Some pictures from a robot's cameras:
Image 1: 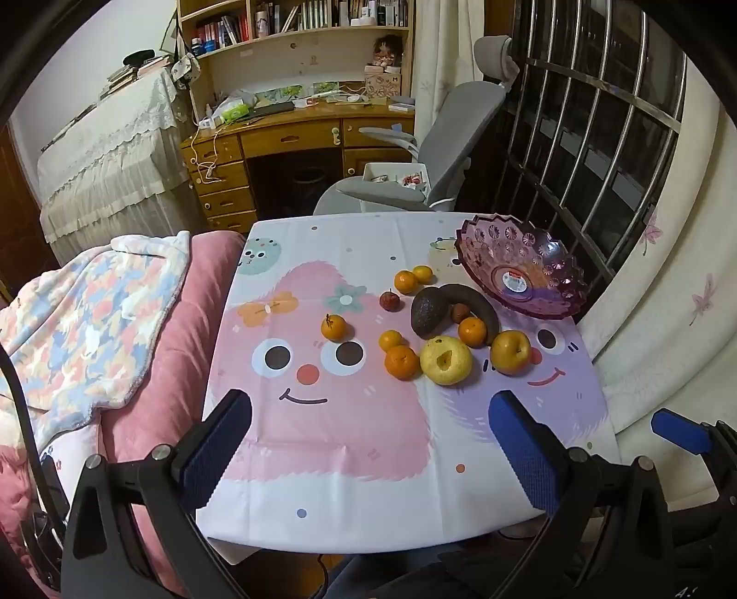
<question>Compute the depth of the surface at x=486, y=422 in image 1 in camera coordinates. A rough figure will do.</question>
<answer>35 centimeters</answer>
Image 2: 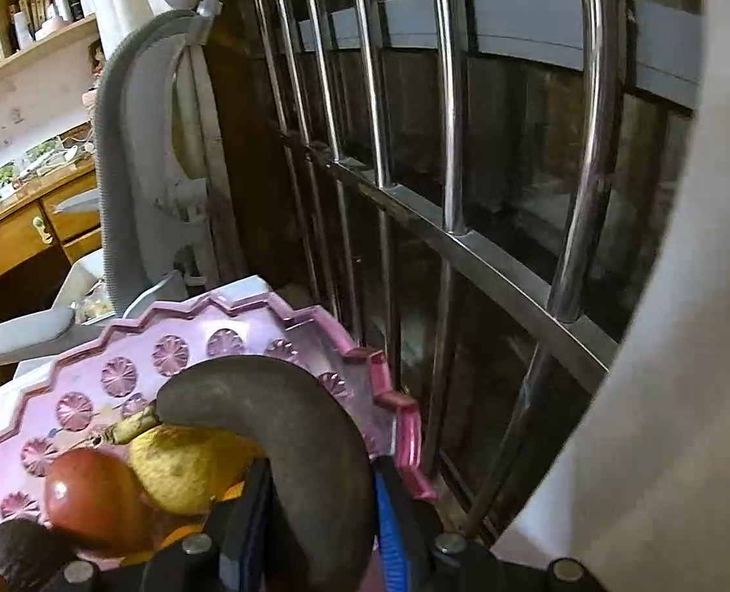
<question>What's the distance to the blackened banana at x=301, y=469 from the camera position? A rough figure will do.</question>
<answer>10 centimeters</answer>
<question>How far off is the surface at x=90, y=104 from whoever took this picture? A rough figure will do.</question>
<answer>104 centimeters</answer>
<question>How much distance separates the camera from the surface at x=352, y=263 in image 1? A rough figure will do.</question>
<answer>54 centimeters</answer>
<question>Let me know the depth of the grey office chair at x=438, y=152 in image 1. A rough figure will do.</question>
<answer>81 centimeters</answer>
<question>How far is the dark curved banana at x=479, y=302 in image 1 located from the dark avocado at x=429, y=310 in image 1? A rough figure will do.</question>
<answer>10 centimeters</answer>
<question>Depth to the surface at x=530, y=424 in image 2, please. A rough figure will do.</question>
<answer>29 centimeters</answer>
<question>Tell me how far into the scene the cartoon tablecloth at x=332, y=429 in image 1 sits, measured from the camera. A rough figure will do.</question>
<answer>36 centimeters</answer>
